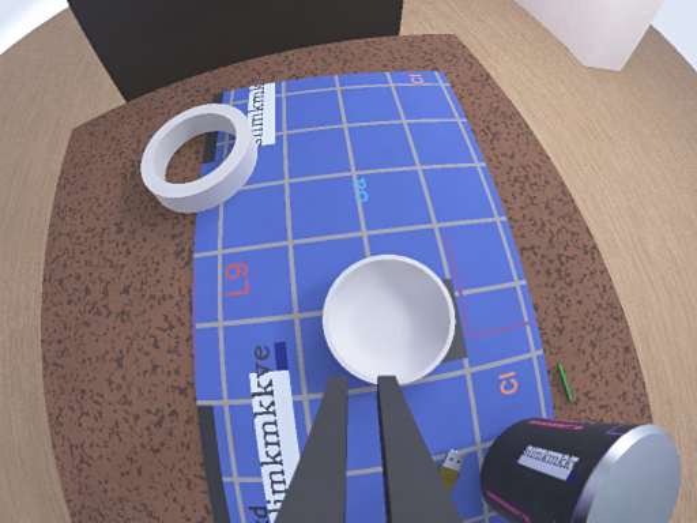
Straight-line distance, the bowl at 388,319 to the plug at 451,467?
approx. 10.6 cm

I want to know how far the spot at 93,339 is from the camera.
approx. 20.7 cm

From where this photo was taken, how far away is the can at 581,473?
approx. 9.0 cm

